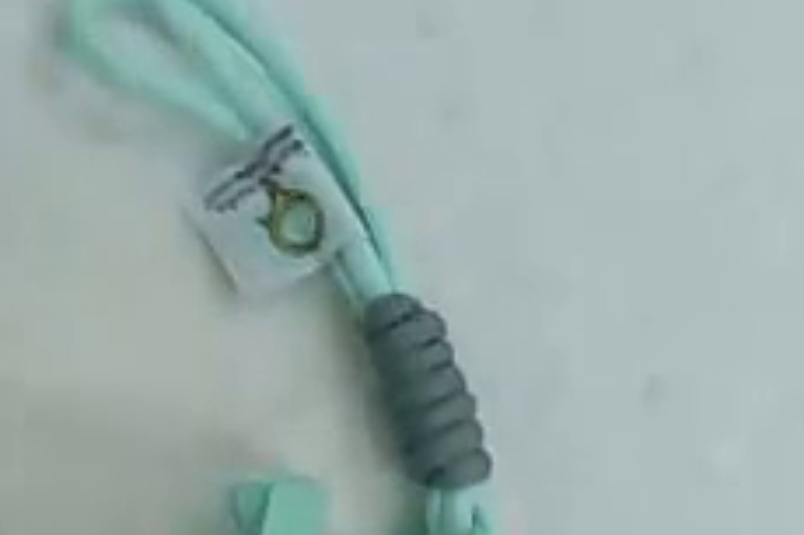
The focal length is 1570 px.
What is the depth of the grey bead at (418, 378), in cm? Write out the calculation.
True span ≈ 4.0 cm
Edge pixels: (391, 295), (456, 490)
Span in pixels = sqrt((456 - 391)^2 + (490 - 295)^2) = 206 px
Depth = focal length * true span / span in pixels = 1570 * 4.0 / 206 = 30.5 cm
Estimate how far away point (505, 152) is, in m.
0.320
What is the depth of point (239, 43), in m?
0.317
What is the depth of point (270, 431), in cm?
30.5
